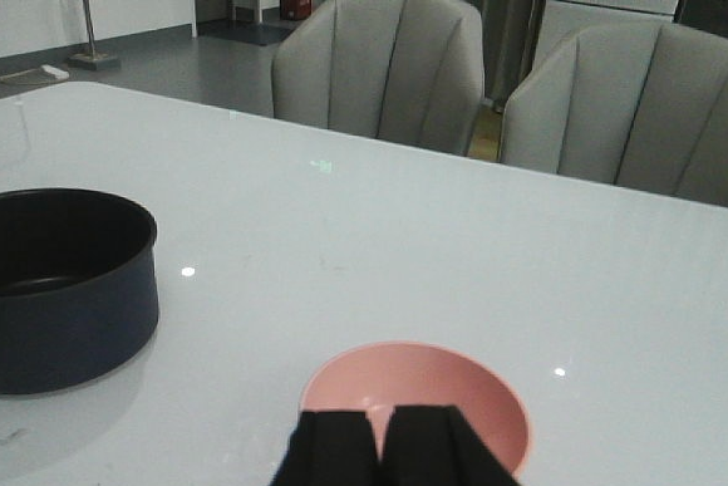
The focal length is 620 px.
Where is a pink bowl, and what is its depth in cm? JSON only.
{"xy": [375, 377], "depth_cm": 41.0}
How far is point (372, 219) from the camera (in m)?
0.70
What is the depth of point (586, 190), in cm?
82.8
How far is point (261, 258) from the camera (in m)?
0.61
